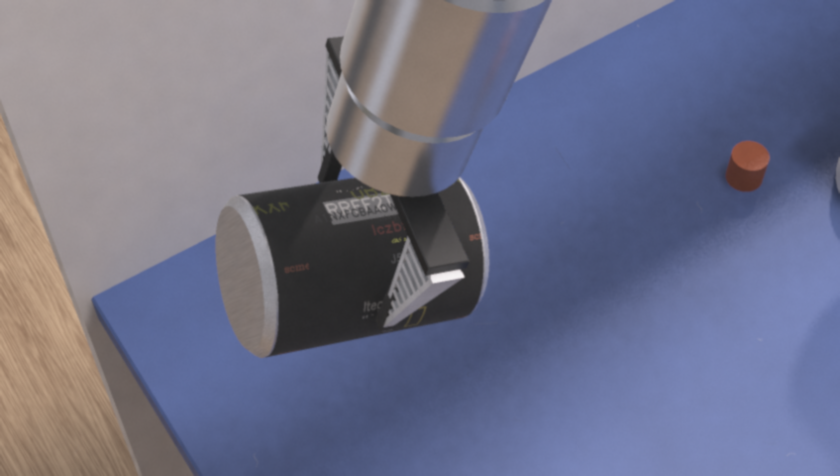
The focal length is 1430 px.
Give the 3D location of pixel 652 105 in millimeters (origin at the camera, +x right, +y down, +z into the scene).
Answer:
(180, -102, 1108)

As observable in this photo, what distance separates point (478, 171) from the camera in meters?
1.072

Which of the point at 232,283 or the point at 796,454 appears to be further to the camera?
the point at 796,454

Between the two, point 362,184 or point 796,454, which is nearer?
point 362,184

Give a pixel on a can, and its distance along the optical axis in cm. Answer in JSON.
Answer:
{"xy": [331, 264], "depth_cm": 62.3}

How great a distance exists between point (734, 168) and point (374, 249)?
19.21 inches

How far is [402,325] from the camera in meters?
0.660

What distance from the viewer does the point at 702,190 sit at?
3.481 ft

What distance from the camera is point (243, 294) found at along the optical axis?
642 mm

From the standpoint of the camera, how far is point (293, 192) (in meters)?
0.641

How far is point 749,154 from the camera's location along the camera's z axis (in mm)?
1047

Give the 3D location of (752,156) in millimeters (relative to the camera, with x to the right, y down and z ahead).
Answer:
(243, -60, 1046)

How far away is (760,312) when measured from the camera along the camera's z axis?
100.1 cm

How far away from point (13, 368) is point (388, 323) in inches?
45.77

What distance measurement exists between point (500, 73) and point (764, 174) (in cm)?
57.2

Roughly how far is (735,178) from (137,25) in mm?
457

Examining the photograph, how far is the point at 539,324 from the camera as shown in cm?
99.6

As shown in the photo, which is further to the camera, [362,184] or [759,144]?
[759,144]
